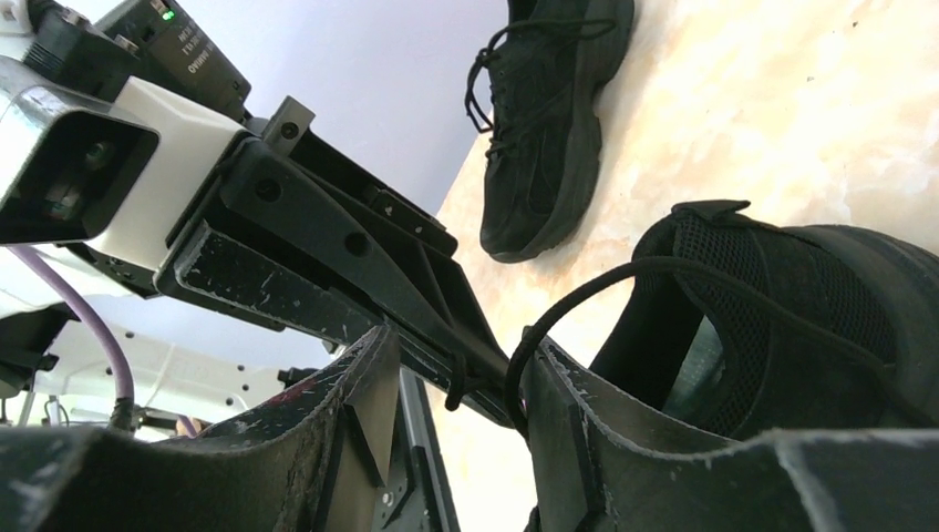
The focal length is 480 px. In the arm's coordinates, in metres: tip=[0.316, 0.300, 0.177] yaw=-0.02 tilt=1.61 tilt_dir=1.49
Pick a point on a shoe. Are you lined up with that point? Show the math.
Shoe: at (556, 61)
Where the gripper would land if lowered straight down: (763, 454)
Error right in the picture ≈ 0.008 m (measured parallel to the ground, though from here the point appears left of the landing spot)
Error up in the picture ≈ 0.313 m
Picture right, in the arm's axes = (cos(yaw), sin(yaw)) = (cos(-0.02), sin(-0.02)) = (1.000, -0.020)
Picture up, in the arm's axes = (-sin(yaw), cos(yaw)) = (0.020, 1.000)
Move = error right × picture right + error up × picture up = 0.008 × (1.000, -0.020) + 0.313 × (0.020, 1.000) = (0.014, 0.313) m
New position = tip + move = (0.316, 0.300) + (0.014, 0.313) = (0.330, 0.613) m
Distance to move = √(0.014² + 0.313²) = 0.313 m
Lined up (within 0.02 m)? 0.313 ≥ 0.02, so no
